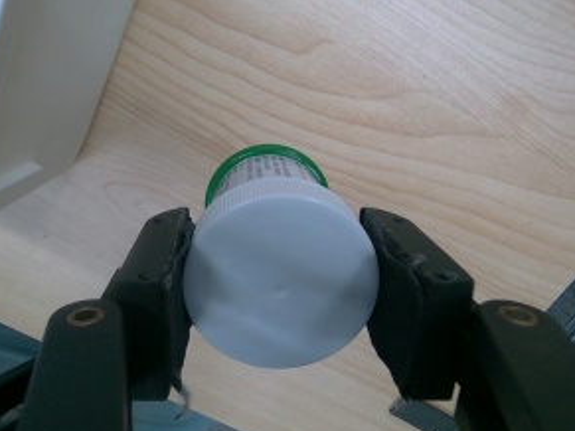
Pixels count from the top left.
depth of the point at (164, 18)
Answer: 0.22 meters
Tell me the distance between the camera and the point at (574, 232).
Answer: 0.26 meters
By how much does the camera's distance to the point at (370, 16) exceed its distance to the point at (0, 172)?
Answer: 0.08 meters
camera to the point at (261, 394) distance pls
Answer: 0.30 meters
Estimate how far from the lens the point at (317, 307) is.
Answer: 0.09 meters
How far is the point at (161, 261) from me, looking through this camera?
Answer: 0.08 meters
How much is the distance from the point at (370, 16) to the point at (161, 261)?
Answer: 0.19 meters
